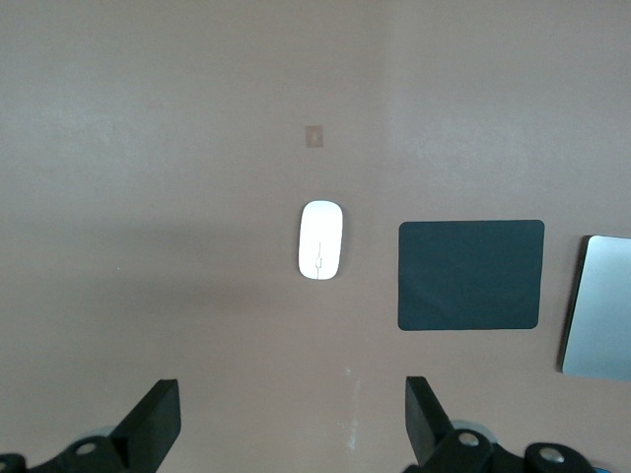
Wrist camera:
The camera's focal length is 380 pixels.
**Width across the white mouse at [320, 224], please.**
57 mm

**Let me know the length of the white mouse at [320, 224].**
111 mm

**Guess how far the white mouse at [320, 224] is from the lens.**
537 mm

